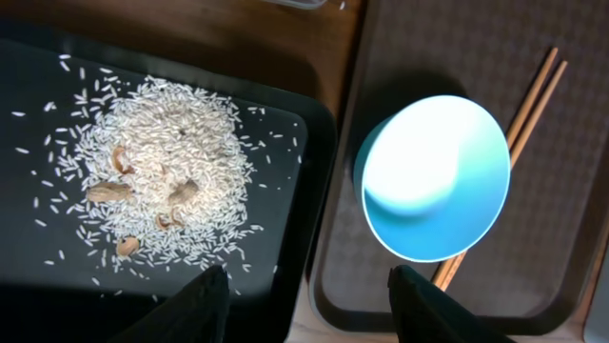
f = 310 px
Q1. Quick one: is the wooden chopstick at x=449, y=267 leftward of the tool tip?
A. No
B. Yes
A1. A. No

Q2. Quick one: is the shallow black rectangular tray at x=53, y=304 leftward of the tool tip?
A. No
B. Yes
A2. B. Yes

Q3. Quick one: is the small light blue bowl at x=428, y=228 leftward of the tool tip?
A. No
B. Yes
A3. A. No

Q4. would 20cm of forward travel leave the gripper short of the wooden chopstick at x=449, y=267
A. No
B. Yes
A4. A. No

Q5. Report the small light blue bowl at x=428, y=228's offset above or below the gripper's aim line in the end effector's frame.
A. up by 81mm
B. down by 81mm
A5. B. down by 81mm

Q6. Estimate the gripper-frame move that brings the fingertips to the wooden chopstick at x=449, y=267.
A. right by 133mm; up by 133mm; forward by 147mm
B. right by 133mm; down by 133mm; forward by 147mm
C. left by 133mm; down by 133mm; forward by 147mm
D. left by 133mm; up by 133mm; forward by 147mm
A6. B. right by 133mm; down by 133mm; forward by 147mm

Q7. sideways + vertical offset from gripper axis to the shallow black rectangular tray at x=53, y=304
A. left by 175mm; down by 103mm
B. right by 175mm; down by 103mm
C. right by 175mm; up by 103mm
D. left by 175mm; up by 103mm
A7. A. left by 175mm; down by 103mm

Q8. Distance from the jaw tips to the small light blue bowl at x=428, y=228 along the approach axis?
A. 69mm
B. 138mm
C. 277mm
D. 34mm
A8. B. 138mm

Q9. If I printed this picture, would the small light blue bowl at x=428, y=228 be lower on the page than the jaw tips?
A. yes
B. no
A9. B. no

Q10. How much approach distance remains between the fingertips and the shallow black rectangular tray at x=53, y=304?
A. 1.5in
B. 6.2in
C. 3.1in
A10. C. 3.1in

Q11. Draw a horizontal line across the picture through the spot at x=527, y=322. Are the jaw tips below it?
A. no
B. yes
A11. A. no

